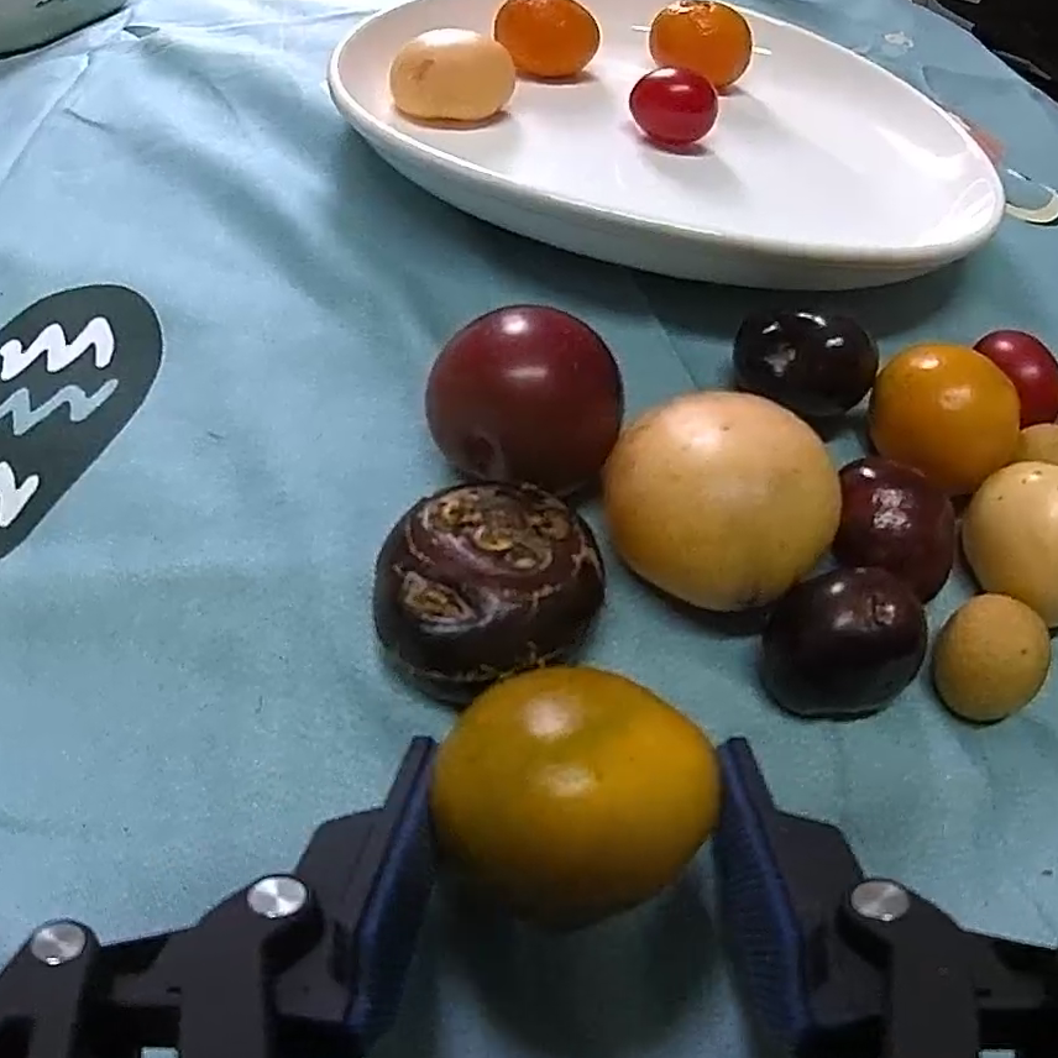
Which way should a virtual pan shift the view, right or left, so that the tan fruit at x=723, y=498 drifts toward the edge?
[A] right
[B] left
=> [B]
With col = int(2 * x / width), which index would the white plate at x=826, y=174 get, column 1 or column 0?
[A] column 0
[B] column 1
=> [B]
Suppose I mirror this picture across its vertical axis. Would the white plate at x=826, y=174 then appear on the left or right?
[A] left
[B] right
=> [A]
